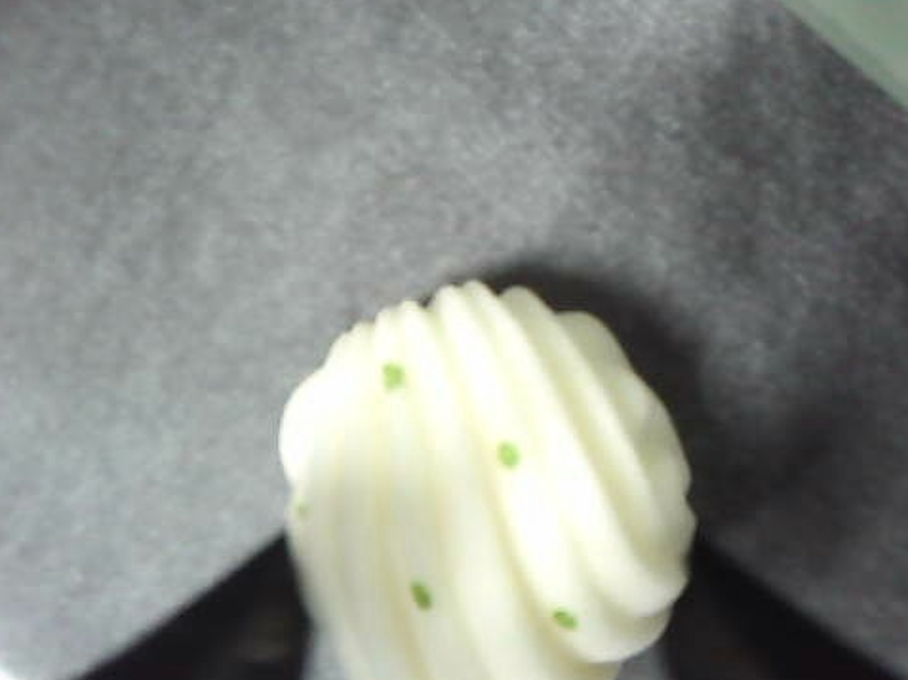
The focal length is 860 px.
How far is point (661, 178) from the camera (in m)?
0.116
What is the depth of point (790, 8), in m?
0.111
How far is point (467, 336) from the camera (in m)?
0.098
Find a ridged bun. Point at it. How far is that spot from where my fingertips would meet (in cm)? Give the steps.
Where the fingertips would meet: pixel (488, 546), depth ≈ 12.3 cm
Ridged bun: pixel (486, 456), depth ≈ 9.2 cm
Forward = object depth - fingertip depth = 9.2 - 12.3 = -3.1 cm
Right of the fingertips ≈ 0.0 cm
Down from the fingertips ≈ -1.7 cm
Distance = √(forward² + right² + down²) = √((-3.1)² + 0.0² + (-1.7)²) = 3.5 cm
